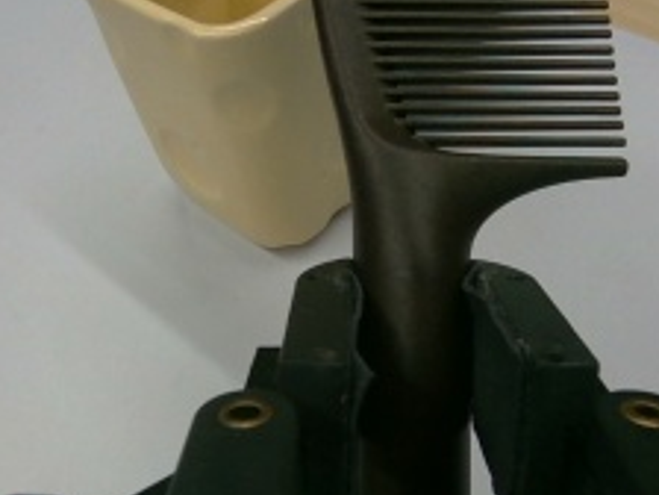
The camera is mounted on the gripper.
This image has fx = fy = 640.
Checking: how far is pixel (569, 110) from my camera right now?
Maybe 87 millimetres.

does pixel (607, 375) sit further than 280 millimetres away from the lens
No

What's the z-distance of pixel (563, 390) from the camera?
Close to 65 millimetres.

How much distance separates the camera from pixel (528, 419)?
66 millimetres from the camera.

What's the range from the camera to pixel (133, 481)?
219 millimetres from the camera.

